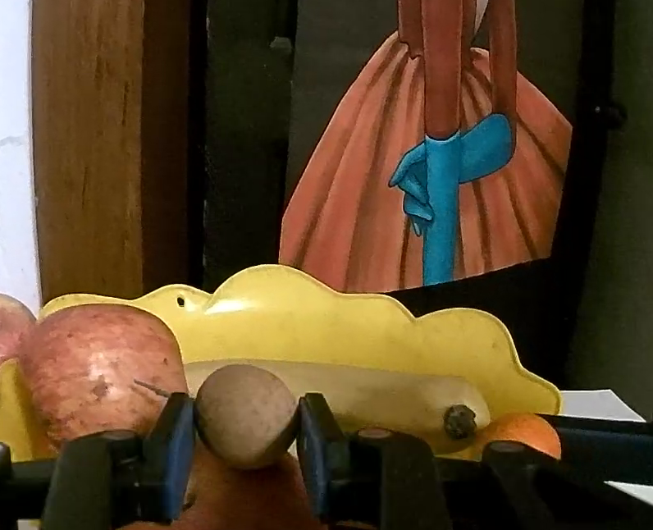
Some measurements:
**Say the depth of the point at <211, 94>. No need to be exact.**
The camera is 0.60 m from the point at <211, 94>.

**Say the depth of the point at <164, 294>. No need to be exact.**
The camera is 0.29 m from the point at <164, 294>.

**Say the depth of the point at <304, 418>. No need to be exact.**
The camera is 0.14 m from the point at <304, 418>.

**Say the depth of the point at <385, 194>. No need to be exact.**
The camera is 0.78 m from the point at <385, 194>.

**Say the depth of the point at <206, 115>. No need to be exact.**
The camera is 0.60 m from the point at <206, 115>.

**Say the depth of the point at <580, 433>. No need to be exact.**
The camera is 0.16 m from the point at <580, 433>.

